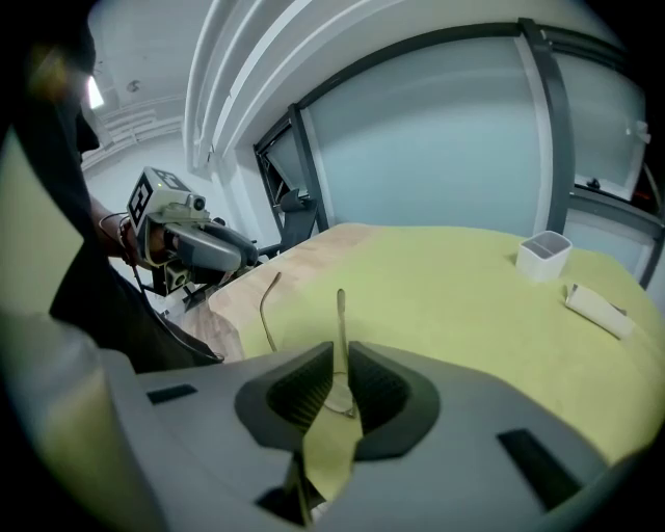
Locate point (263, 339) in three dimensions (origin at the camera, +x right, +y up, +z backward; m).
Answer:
(-0.142, -0.146, -0.270)

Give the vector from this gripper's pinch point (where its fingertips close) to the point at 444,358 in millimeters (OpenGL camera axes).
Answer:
(152, -75, -61)

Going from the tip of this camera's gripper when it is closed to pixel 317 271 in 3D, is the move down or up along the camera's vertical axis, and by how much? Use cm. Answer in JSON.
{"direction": "up", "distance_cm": 3.0}

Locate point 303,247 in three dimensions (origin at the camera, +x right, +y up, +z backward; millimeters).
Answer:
(-144, 71, -674)

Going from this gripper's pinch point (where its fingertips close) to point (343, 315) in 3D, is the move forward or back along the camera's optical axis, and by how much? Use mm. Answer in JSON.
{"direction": "forward", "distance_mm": 182}

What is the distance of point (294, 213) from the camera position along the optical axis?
1318mm

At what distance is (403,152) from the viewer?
0.80 m

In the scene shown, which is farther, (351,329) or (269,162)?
(269,162)

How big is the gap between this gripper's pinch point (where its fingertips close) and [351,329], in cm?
16.3

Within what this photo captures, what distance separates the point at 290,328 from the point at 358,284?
0.18 metres

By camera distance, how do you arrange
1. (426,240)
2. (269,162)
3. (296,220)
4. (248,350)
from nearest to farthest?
(248,350)
(426,240)
(296,220)
(269,162)

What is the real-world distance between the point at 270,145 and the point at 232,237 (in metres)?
1.98

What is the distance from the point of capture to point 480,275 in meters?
0.28

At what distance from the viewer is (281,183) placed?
1.93 m

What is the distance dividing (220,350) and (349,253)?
4.823 feet

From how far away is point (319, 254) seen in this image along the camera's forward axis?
0.58 m

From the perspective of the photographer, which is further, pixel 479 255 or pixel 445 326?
pixel 479 255

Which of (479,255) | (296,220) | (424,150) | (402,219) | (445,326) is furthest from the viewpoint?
(296,220)

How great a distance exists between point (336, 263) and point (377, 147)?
91.0 centimetres

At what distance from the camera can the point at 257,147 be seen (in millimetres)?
1595

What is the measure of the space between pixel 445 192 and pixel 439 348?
926mm

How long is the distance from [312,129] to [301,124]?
0.11 meters

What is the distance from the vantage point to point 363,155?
0.97 meters

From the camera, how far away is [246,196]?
173.1cm

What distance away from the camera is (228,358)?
3.360 feet

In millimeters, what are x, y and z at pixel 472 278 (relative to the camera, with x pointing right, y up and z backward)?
(297, -33, -280)

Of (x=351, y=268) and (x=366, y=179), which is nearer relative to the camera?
(x=351, y=268)
